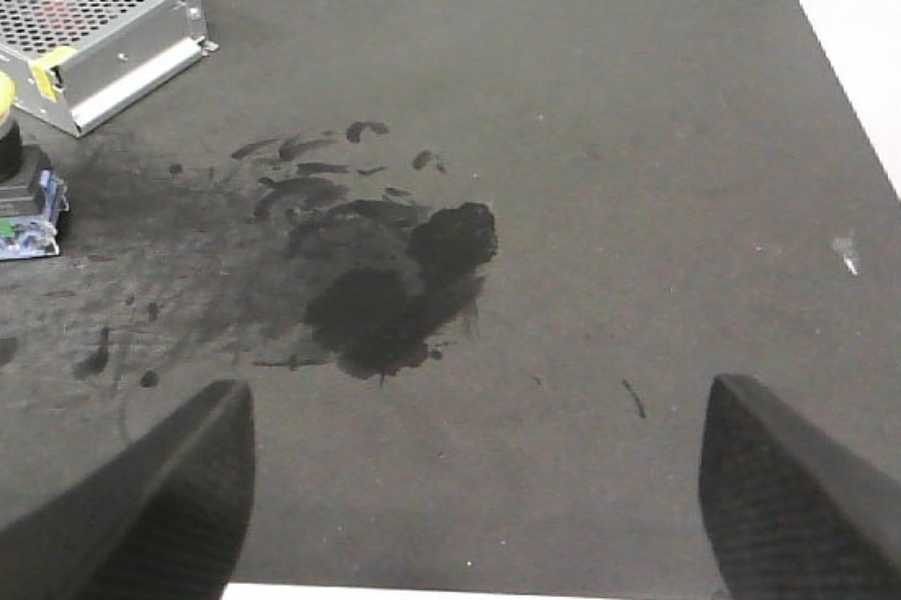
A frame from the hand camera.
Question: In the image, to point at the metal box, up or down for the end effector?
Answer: up

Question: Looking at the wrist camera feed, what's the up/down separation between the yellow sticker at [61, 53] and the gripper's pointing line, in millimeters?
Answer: up 14 millimeters

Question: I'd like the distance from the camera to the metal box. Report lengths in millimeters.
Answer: 400 millimeters

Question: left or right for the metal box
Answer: left

